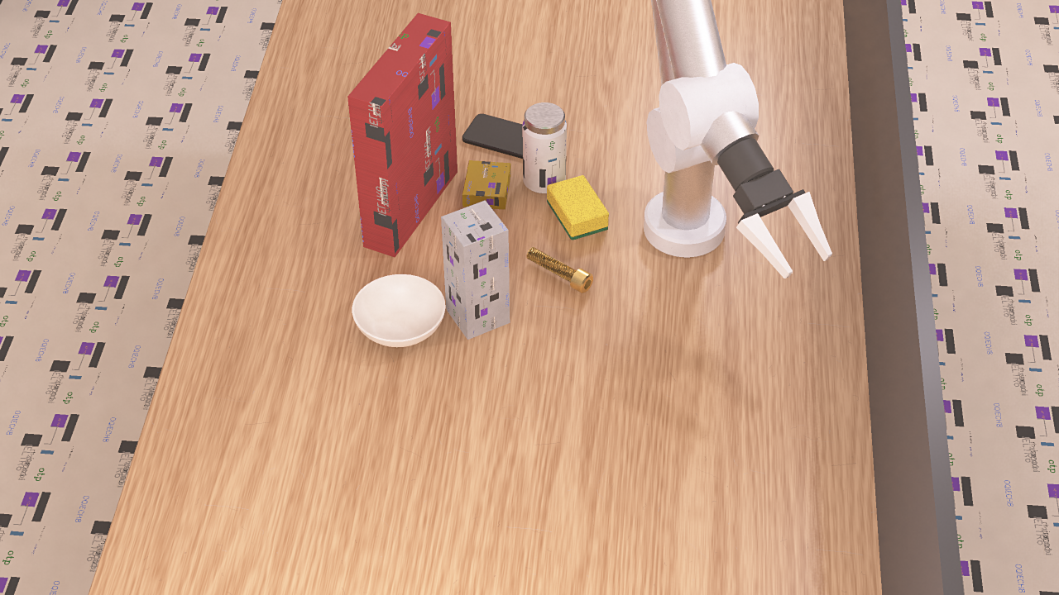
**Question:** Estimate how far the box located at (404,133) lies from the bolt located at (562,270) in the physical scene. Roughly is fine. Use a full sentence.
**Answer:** The bolt located at (562,270) and the box located at (404,133) are 0.3 m apart.

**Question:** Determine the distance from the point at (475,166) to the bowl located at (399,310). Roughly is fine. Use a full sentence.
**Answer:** The vector from the point at (475,166) to the bowl located at (399,310) has a length of 0.3 m.

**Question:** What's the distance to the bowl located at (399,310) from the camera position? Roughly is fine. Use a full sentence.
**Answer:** The bowl located at (399,310) is at a depth of 2.4 m.

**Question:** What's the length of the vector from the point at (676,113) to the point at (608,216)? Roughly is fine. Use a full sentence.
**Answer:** As the crow flies, the point at (676,113) to the point at (608,216) is 0.3 m.

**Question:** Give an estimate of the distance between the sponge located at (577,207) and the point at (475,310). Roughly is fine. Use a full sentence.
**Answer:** A string stretched from the sponge located at (577,207) to the point at (475,310) would measure 0.3 m.

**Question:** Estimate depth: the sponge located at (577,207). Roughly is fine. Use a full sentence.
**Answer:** Along the camera's viewing axis, the sponge located at (577,207) is 2.5 m out.

